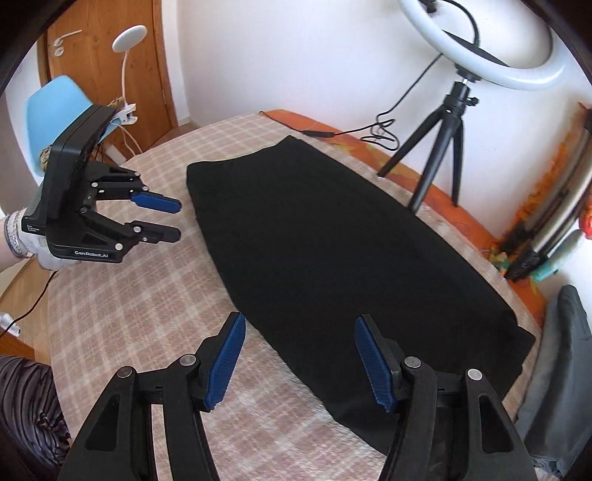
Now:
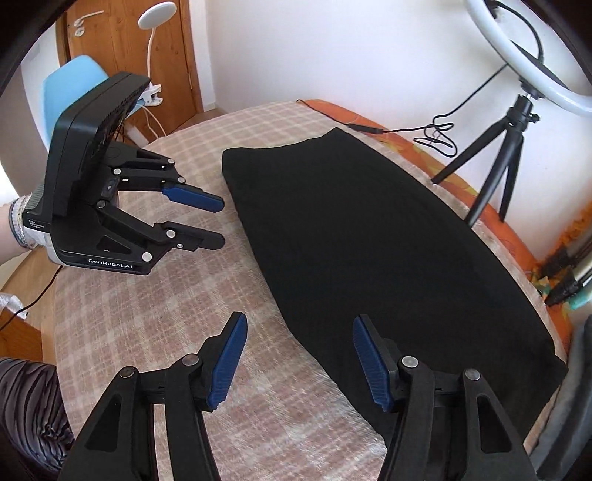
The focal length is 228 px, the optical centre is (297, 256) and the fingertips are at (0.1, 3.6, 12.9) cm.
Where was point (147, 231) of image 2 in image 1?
[119, 228]
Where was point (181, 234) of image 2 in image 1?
[145, 229]
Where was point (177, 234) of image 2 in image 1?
[142, 229]
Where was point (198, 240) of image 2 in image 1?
[159, 234]
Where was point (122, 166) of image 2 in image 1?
[99, 180]
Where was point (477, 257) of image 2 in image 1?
[423, 243]
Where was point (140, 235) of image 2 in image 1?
[113, 232]
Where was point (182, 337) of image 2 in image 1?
[154, 320]
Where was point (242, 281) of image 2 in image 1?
[201, 272]
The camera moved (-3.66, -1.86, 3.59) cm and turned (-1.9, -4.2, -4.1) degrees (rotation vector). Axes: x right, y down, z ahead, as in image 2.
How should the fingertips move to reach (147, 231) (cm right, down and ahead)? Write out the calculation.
Match in image 1: (119, 228)
Lens distortion: too large to triangulate
Depth by eye ~ 13.1 cm
Right of the camera ~ -10.3 cm
Down from the camera ~ -1.7 cm
From the fingertips = (right, down, depth) - fingertips = (-10.3, -1.7, 13.1) - (0.1, 3.6, 12.9) = (-10.4, -5.3, 0.2) cm
Would closing now pinch that exact spot? no
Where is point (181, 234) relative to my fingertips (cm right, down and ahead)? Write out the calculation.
Match in image 1: (145, 229)
Lens distortion: too large to triangulate
Depth by eye ~ 15.1 cm
Right of the camera ~ -8.5 cm
Down from the camera ~ -1.6 cm
From the fingertips = (right, down, depth) - fingertips = (-8.5, -1.6, 15.1) - (0.1, 3.6, 12.9) = (-8.6, -5.2, 2.2) cm
Would closing now pinch that exact spot? no
